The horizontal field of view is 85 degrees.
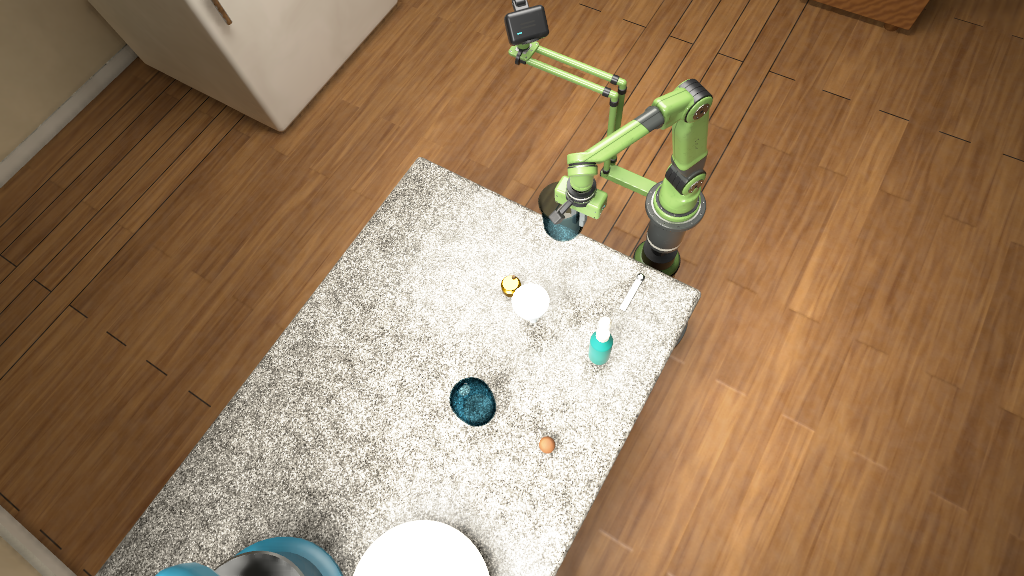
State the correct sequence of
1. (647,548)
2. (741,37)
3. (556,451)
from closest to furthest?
1. (556,451)
2. (647,548)
3. (741,37)

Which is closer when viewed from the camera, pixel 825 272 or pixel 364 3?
pixel 825 272

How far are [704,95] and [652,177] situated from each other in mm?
1640

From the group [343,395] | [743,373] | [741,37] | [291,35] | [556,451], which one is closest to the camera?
[556,451]

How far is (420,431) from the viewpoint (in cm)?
143.9

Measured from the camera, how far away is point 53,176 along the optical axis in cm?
307.2

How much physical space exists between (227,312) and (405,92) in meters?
1.475

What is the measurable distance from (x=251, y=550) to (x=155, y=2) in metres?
2.368

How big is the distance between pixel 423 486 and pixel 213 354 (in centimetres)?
166.5

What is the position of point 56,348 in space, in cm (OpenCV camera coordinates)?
(-215.3, 28.6, 265.8)

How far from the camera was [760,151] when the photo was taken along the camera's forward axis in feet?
9.003

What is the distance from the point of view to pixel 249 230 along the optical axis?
2.824 m

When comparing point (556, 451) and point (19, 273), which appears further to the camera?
point (19, 273)

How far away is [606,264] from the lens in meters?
1.575

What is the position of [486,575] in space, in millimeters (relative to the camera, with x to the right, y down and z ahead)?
(-56, 631, 1235)

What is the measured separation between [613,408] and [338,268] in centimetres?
87.4

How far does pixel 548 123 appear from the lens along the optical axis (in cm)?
292.1

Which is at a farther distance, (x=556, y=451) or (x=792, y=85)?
(x=792, y=85)

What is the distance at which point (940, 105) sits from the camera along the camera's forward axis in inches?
108.54

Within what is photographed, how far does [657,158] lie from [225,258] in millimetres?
2188

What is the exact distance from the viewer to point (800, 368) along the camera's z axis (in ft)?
7.617

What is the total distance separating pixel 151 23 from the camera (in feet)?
8.841

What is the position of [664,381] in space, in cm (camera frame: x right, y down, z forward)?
(63.7, 39.1, 234.9)
